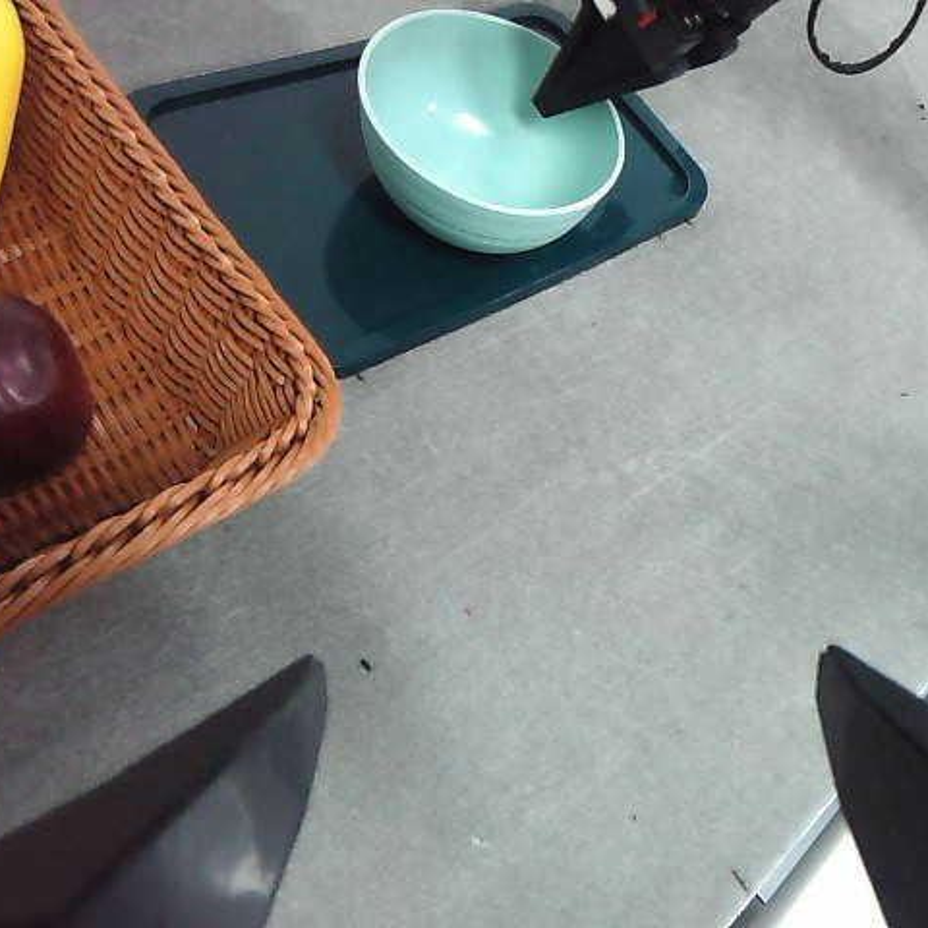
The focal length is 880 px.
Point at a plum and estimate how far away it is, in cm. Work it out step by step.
Position in the image: (10, 393)
Edge pixels: (18, 294), (18, 488)
Size in the image = 488 - 294 = 194 px
Real size ≈ 5.9 cm
Depth = focal length * real size / size in the image = 880 * 5.9 / 194 = 26.8 cm
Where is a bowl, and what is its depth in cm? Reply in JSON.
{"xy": [484, 126], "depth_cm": 44.7}
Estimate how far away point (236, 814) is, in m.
0.096
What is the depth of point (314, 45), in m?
0.452
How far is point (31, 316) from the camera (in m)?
0.264
